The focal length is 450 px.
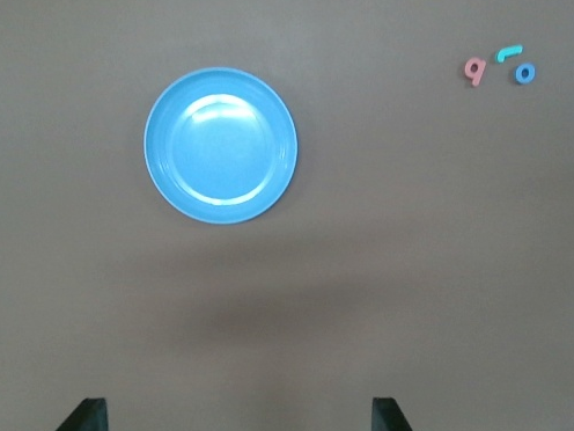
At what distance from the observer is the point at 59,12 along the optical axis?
22.08 inches

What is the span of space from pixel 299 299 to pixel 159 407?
0.275 meters

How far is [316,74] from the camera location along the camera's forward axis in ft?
1.947

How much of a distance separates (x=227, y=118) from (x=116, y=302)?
0.306 meters

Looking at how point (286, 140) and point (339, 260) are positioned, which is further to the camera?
point (339, 260)

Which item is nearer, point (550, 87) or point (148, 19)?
point (148, 19)

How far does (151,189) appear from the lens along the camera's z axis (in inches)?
23.91

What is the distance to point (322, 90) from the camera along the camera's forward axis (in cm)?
59.8

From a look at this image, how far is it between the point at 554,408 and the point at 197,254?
1.987 feet

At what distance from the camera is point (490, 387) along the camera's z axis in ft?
2.258

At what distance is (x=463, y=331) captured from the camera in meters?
0.669

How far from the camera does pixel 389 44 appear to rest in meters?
0.591

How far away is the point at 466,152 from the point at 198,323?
1.465 feet

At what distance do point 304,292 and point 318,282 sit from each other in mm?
25

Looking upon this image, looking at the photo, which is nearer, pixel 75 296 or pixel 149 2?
pixel 149 2

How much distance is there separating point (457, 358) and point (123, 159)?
1.857 ft

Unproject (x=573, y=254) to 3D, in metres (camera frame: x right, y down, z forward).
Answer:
(0.412, 0.057, 0.656)

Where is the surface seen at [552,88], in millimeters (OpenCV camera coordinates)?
(352, -168, 614)

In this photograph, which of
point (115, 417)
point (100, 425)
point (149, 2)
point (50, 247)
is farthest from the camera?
point (115, 417)

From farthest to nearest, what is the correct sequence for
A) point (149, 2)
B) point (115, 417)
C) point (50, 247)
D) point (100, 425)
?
point (115, 417) → point (50, 247) → point (149, 2) → point (100, 425)

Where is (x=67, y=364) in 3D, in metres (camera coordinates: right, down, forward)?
(-0.329, 0.223, 0.646)

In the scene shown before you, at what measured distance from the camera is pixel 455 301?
2.164 ft

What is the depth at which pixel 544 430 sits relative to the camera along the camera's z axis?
0.708m
